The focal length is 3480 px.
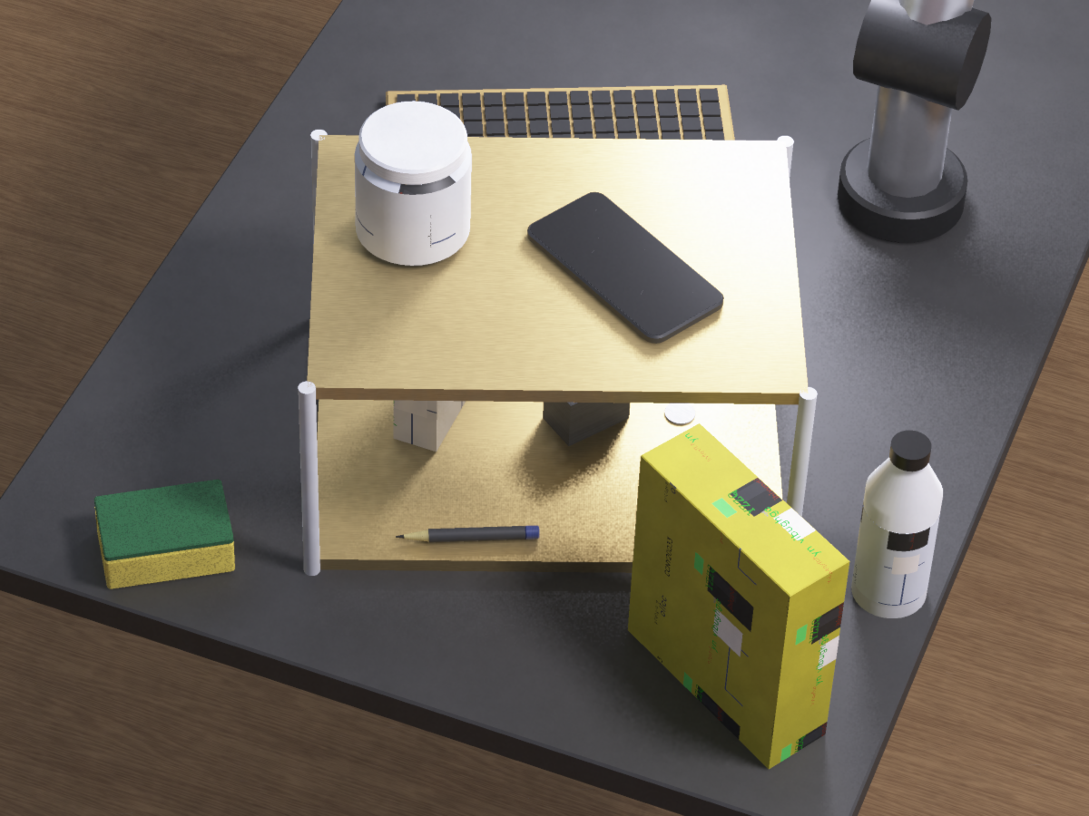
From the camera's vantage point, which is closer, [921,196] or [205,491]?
[205,491]

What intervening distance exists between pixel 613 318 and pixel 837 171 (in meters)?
0.487

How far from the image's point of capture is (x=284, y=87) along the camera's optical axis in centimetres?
307.1

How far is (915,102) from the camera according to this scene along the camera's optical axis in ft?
9.409

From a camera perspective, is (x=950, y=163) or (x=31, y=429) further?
(x=31, y=429)

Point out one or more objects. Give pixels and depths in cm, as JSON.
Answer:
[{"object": "sponge", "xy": [164, 533], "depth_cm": 265.0}, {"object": "jar", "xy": [412, 183], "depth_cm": 256.4}]

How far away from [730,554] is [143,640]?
1.283 metres

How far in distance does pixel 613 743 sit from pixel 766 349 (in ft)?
1.028

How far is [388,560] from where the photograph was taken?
2675mm

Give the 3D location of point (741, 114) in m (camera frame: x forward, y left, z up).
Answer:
(3.064, -0.174, 0.259)

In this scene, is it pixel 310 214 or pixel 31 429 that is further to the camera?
pixel 31 429

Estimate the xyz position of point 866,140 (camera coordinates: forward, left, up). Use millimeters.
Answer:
(2993, -277, 231)

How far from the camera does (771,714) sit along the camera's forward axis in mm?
2517

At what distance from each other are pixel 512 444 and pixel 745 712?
336mm

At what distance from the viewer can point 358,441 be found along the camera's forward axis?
108.66 inches

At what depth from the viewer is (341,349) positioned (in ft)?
8.411

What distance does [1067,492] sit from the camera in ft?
12.461

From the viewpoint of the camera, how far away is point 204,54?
13.984 ft
